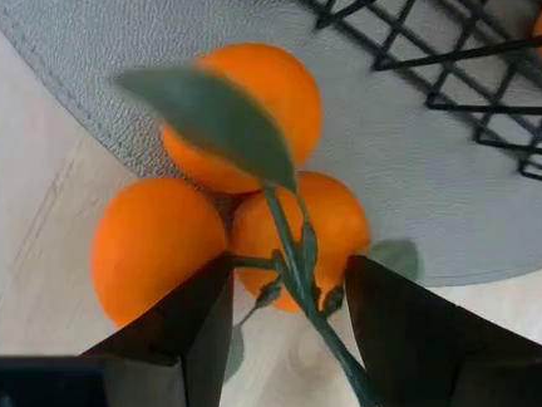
**Question:** distance the grey mat at column 82, row 28 and the spot at column 242, row 323
Answer in a sentence.
**Answer:** The actual distance between the grey mat at column 82, row 28 and the spot at column 242, row 323 is close to 110 mm.

**Question:** which is nearer, the spot at column 449, row 234 or the grey mat at column 82, row 28
Answer in a sentence.
**Answer:** Checking the spot at column 449, row 234 against the grey mat at column 82, row 28, the one with less depth is the grey mat at column 82, row 28.

**Question:** What distance separates the spot at column 242, row 323 from the camera? Answer in a sentence.
**Answer:** Along the camera's viewing axis, the spot at column 242, row 323 is 144 mm out.

